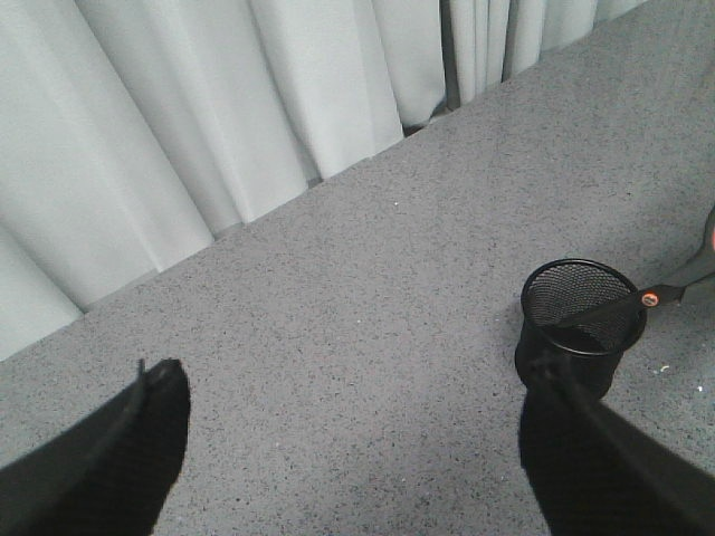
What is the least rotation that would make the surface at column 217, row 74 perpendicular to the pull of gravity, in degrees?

90

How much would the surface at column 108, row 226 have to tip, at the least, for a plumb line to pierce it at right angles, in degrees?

89

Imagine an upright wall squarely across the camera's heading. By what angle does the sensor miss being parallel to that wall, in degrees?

51

